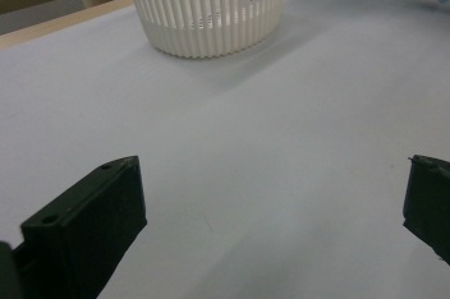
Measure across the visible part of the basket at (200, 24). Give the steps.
True span ≈ 12.7 cm
Opposite edges: (142, 24), (276, 24)
Span in the image = 276 - 142 = 134 px
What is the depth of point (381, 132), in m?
0.19
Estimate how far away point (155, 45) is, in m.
0.27
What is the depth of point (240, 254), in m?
0.14
